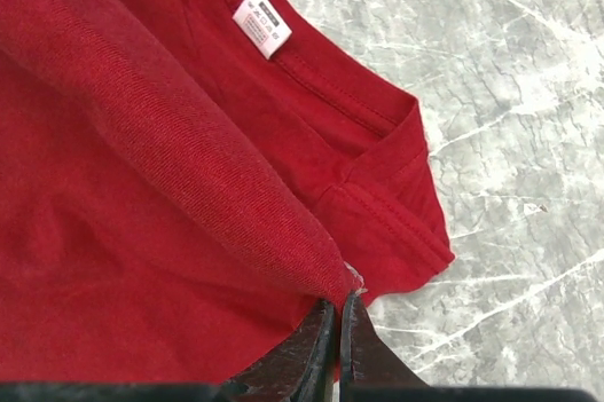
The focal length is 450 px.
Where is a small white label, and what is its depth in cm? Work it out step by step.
Location: (257, 17)
Opposite edges: (244, 1), (279, 46)
Size in the image = √((279 − 244)² + (46 − 1)²) = 57 px
Real size ≈ 2.6 cm
Distance = focal length × real size ÷ size in the image = 450 × 2.6 ÷ 57 = 20.5 cm
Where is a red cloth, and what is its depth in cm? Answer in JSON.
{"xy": [182, 186], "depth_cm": 15.4}
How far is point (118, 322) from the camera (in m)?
0.201
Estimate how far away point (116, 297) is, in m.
0.201
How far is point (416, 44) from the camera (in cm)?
24.8
